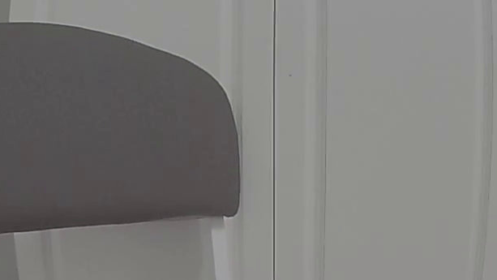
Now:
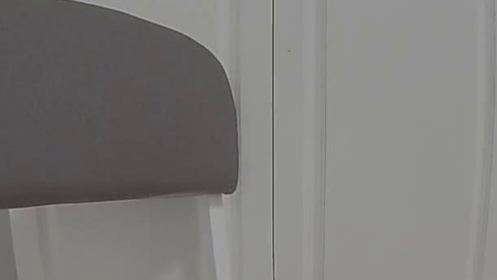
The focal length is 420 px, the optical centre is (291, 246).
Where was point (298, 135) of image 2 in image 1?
[299, 159]
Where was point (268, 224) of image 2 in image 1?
[269, 246]
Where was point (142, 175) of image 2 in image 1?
[145, 200]
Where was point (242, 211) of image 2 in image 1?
[244, 233]
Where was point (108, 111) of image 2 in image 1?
[112, 137]
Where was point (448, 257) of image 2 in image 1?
[447, 278]
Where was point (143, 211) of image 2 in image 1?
[145, 232]
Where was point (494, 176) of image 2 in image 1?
[492, 198]
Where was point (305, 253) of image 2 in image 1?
[305, 275]
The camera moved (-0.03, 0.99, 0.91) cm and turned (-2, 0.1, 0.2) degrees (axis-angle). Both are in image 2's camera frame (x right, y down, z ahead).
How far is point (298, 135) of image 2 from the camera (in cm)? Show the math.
In image 1: (299, 159)
Lens distortion: small
Without the rotation = (299, 159) rotated by (2, -0.1, -0.2) degrees = (298, 144)
Parallax in y = 144 - 135 = 9 px, too small to triangulate
Estimated depth ~ 58.7 cm
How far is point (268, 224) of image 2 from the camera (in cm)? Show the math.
In image 1: (269, 246)
Lens distortion: small
Without the rotation = (269, 246) rotated by (2, -0.1, -0.2) degrees = (268, 231)
Parallax in y = 231 - 224 = 7 px, too small to triangulate
Estimated depth ~ 61.1 cm
